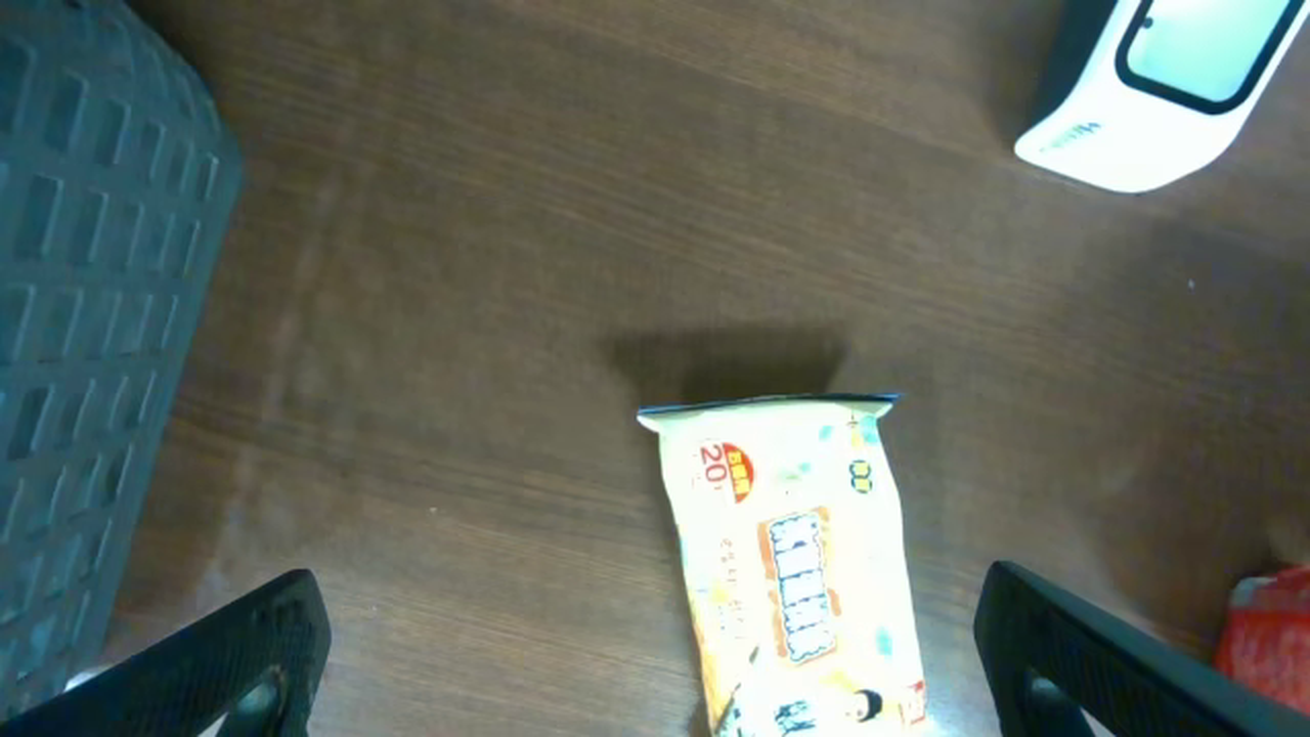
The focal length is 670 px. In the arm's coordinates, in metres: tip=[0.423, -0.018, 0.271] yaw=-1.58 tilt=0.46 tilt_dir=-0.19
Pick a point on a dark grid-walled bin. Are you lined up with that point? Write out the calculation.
Dark grid-walled bin: at (119, 162)
Spot straight below the gripper: (610, 425)
Offset right in the image ≈ -0.182 m
Offset up in the image ≈ 0.106 m
Image right, in the arm's axes = (cos(yaw), sin(yaw)) = (cos(-1.58), sin(-1.58)) = (-0.009, -1.000)
Image up, in the arm's axes = (-sin(yaw), cos(yaw)) = (1.000, -0.009)
Move = offset right · image right + offset up · image up = -0.182 · (-0.009, -1.000) + 0.106 · (1.000, -0.009) = (0.108, 0.181) m
Target = tip + move = (0.423, -0.018) + (0.108, 0.181) = (0.531, 0.163) m
Length of the move = √(0.108² + 0.181²) = 0.211 m
Lined up (within 0.02 m)? 0.211 ≥ 0.02, so no
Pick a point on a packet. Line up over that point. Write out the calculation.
Packet: at (780, 484)
Spot straight below the gripper: (610, 425)
Offset right in the image ≈ 0.086 m
Offset up in the image ≈ -0.026 m
Image right, in the arm's axes = (cos(yaw), sin(yaw)) = (cos(-1.58), sin(-1.58)) = (-0.009, -1.000)
Image up, in the arm's axes = (-sin(yaw), cos(yaw)) = (1.000, -0.009)
Move = offset right · image right + offset up · image up = 0.086 · (-0.009, -1.000) + (-0.026) · (1.000, -0.009) = (-0.027, -0.086) m
Target = tip + move = (0.423, -0.018) + (-0.027, -0.086) = (0.396, -0.104) m
Length of the move = √((-0.027)² + (-0.086)²) = 0.090 m
Already lined up (within 0.02 m)? 0.090 ≥ 0.02, so no
